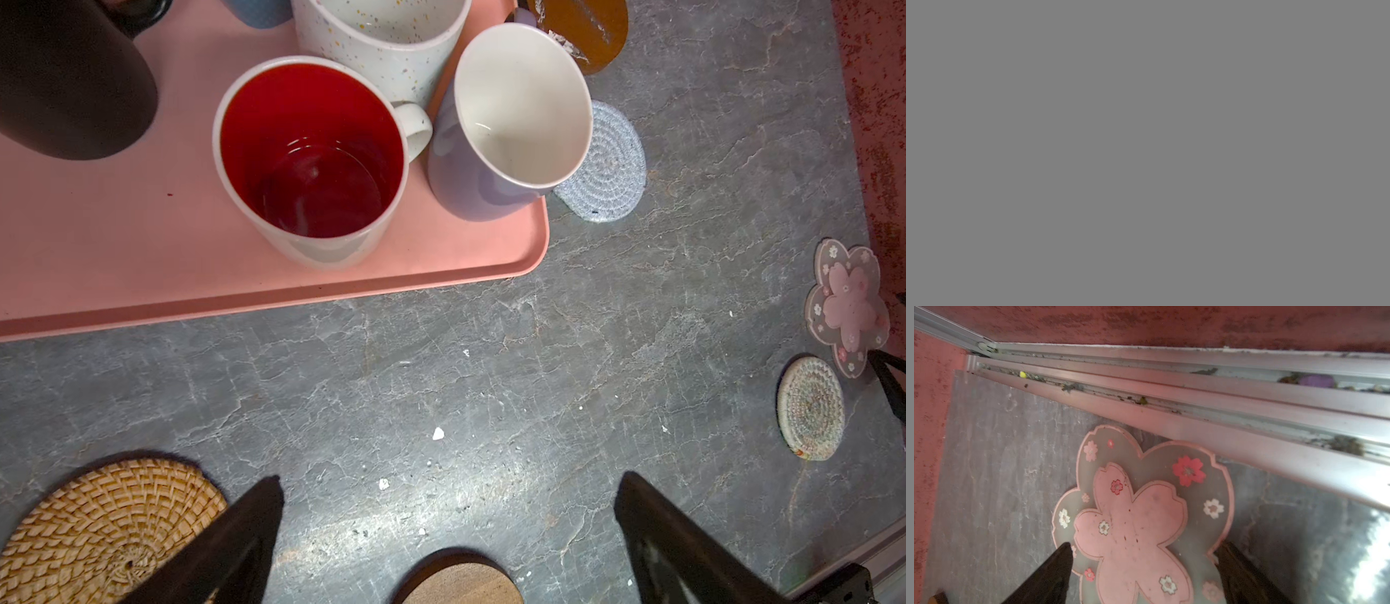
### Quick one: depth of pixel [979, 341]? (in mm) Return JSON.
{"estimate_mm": 341}

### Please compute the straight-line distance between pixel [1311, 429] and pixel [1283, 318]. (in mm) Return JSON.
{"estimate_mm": 60}

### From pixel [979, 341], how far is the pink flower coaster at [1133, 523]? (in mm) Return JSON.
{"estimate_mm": 478}

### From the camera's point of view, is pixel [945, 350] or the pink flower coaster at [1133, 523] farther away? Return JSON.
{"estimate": "pixel [945, 350]"}

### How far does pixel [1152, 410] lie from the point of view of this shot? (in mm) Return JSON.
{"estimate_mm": 141}

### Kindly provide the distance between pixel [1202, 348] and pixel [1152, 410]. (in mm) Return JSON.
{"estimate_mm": 67}

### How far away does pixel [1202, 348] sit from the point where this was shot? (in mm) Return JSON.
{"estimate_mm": 152}

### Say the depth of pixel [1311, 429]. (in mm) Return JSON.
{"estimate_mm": 101}

